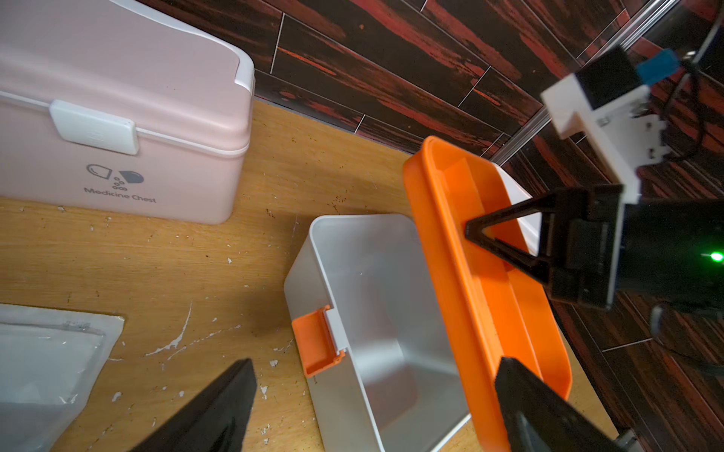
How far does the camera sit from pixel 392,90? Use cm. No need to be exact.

approximately 60 centimetres

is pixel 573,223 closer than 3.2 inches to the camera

no

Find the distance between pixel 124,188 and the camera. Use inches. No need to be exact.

approximately 10 inches

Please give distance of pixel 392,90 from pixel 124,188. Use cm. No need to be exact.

approximately 53 centimetres

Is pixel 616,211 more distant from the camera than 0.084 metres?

yes

